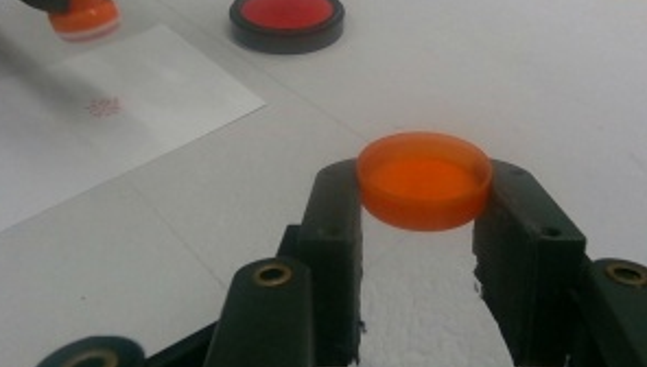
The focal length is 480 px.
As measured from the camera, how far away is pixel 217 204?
19.7 centimetres

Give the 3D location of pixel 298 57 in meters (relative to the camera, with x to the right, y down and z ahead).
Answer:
(-0.013, -0.072, 0.272)

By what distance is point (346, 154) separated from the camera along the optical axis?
0.22 meters

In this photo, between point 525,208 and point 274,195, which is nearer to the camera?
point 525,208

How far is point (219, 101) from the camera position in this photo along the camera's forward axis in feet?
0.80

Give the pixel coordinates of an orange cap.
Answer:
(422, 180)

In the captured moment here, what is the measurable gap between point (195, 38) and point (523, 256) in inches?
10.22

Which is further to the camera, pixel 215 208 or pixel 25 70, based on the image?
pixel 25 70

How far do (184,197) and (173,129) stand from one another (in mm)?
45

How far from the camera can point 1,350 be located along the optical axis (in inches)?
6.23

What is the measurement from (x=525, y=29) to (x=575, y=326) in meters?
0.27

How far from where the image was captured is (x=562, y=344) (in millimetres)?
71

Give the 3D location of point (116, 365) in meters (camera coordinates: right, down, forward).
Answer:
(-0.024, 0.022, 0.060)

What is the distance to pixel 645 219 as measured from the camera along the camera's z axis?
18.5cm

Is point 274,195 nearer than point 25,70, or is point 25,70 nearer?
point 274,195

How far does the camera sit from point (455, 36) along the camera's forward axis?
0.949 ft

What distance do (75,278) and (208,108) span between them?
10.0 centimetres

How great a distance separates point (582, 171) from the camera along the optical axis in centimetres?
20.5
